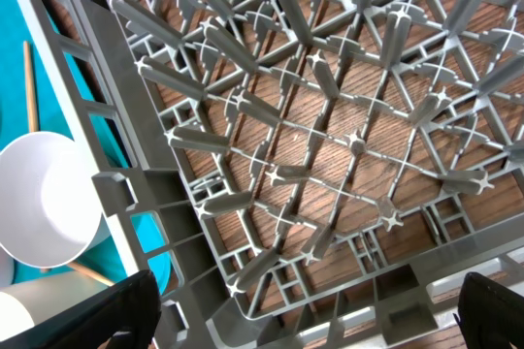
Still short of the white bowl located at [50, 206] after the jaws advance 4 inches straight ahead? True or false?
True
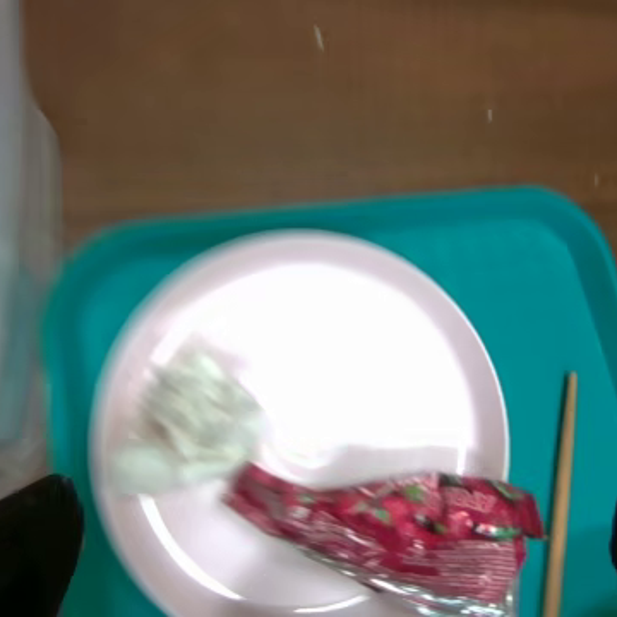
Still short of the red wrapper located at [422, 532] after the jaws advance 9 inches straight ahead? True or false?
False
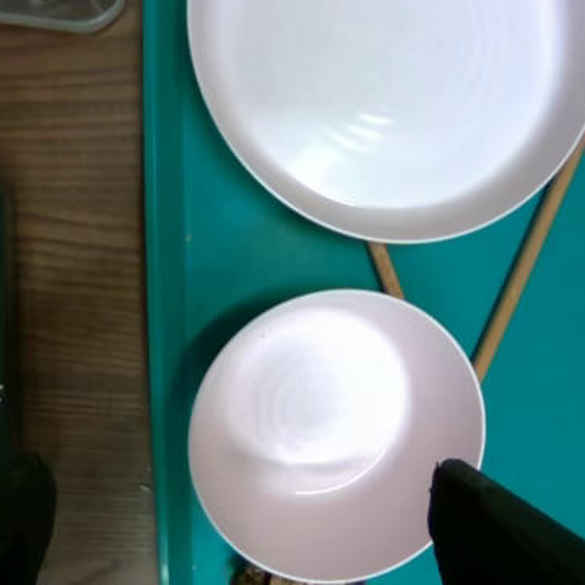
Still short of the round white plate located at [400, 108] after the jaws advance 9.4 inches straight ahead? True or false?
False
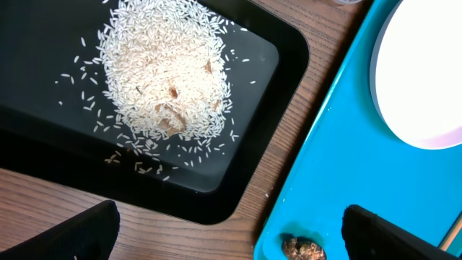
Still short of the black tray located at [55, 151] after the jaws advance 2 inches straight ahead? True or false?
True
